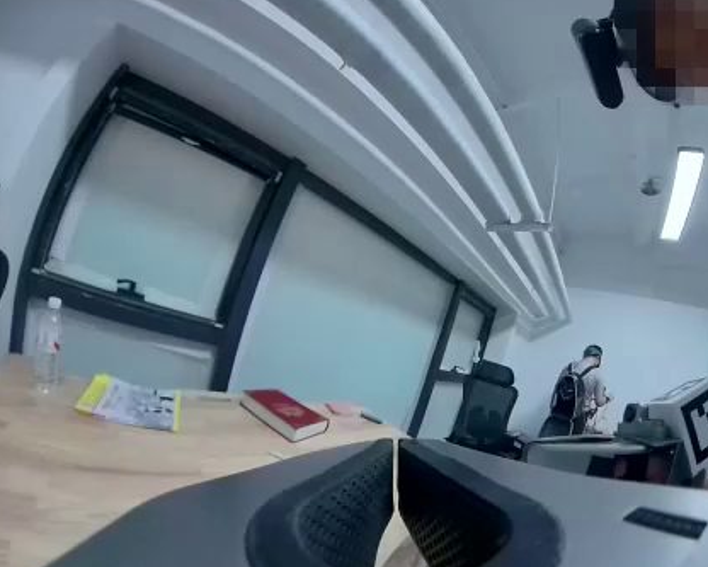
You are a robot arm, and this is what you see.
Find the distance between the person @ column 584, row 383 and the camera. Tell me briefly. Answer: It's 6.2 ft away.
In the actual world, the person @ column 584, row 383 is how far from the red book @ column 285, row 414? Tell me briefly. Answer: 9.6 ft or so.
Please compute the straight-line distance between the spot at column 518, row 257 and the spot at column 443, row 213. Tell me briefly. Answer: Estimated: 2.8 ft.
